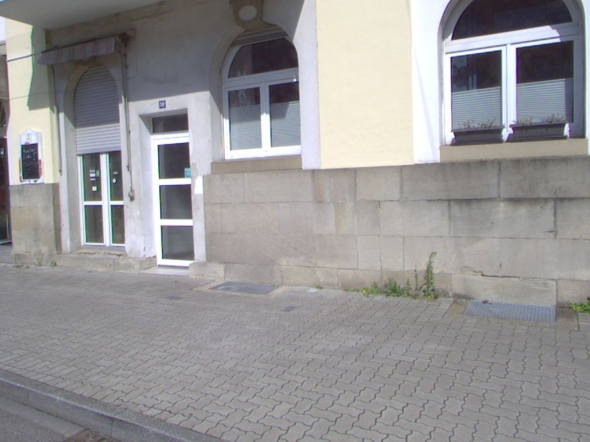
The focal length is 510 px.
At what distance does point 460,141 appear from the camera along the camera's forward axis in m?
5.97

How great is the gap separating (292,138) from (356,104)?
129 centimetres

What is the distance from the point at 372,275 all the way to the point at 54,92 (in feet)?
21.4

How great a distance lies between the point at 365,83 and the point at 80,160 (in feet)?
18.6

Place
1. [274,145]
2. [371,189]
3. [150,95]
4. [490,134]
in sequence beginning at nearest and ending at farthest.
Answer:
[490,134], [371,189], [274,145], [150,95]

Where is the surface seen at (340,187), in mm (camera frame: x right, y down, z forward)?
(571, -406, 6459)

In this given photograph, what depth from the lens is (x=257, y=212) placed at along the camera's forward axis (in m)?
7.03

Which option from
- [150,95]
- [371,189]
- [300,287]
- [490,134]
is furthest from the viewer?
[150,95]

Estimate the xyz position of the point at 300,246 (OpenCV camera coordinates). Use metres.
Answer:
(0.07, 0.33, 6.79)

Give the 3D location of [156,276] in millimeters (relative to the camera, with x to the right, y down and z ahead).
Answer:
(-2151, 828, 7815)

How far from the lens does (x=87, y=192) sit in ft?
30.4

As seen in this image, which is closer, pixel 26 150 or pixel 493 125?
pixel 493 125

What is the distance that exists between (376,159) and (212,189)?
2.44 metres

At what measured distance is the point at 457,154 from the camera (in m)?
5.95

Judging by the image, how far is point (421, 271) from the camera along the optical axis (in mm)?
6088

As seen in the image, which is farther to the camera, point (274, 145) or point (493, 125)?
point (274, 145)

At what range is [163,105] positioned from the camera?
7.82 metres

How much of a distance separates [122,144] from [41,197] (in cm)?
212

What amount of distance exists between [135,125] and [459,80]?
4968 millimetres

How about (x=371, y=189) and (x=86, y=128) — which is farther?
(x=86, y=128)

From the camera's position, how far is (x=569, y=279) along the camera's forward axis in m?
5.41

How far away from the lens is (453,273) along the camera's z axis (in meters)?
5.93

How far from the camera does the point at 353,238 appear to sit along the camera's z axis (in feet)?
21.1
